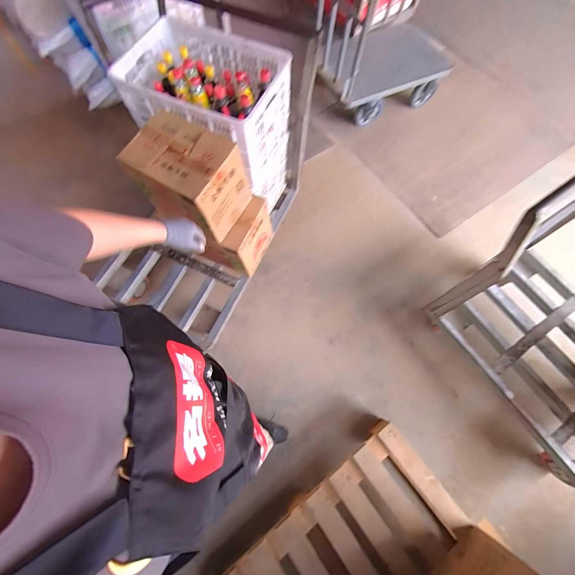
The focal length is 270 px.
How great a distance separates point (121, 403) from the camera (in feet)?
0.78

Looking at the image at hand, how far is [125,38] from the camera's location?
48.54 inches

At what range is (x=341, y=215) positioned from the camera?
1.59 meters

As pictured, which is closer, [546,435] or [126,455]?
[126,455]

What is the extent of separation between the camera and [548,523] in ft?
3.77

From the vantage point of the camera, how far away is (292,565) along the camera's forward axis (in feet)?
3.22

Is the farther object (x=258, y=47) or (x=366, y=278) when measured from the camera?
(x=366, y=278)

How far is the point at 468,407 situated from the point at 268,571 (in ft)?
3.48

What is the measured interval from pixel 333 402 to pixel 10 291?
127.6 cm

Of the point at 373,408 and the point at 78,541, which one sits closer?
the point at 78,541

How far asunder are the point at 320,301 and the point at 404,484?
85.0 centimetres

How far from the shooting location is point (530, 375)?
1.19 metres

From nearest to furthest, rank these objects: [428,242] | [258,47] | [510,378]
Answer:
1. [258,47]
2. [510,378]
3. [428,242]

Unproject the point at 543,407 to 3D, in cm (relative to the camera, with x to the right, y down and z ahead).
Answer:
(104.3, 49.1, 109.7)

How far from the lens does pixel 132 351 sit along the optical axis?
26.1 centimetres

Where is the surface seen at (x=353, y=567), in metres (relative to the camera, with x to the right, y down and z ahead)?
(0.240, 1.015, 0.975)

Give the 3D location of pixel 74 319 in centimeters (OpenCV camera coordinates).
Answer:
(-17.9, 2.7, 22.5)

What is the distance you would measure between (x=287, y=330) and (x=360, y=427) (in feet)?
1.83

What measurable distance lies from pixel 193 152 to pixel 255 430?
2.699 ft

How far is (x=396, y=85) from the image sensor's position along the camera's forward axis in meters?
1.64

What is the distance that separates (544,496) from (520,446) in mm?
201

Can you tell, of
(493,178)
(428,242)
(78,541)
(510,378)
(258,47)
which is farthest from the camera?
(493,178)

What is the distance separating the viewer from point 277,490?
1.16m
